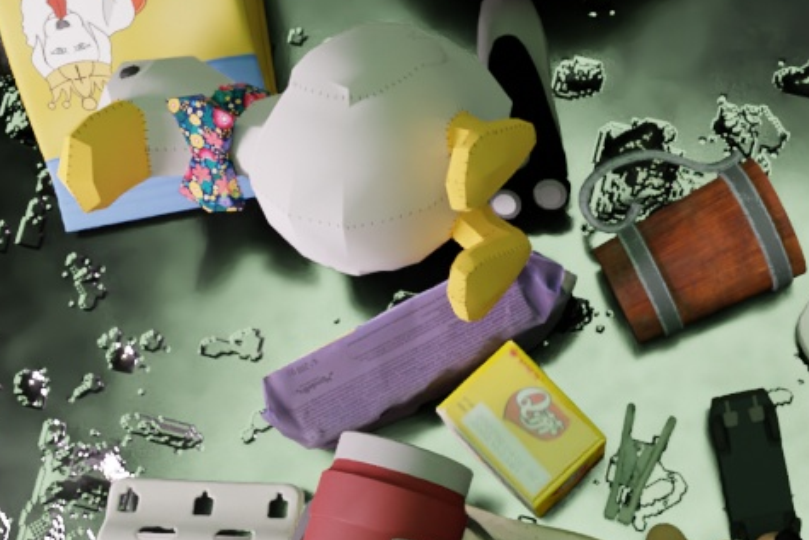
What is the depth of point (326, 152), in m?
0.84
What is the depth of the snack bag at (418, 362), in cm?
96.0
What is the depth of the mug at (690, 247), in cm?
96.1
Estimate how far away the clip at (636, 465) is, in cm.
98.1
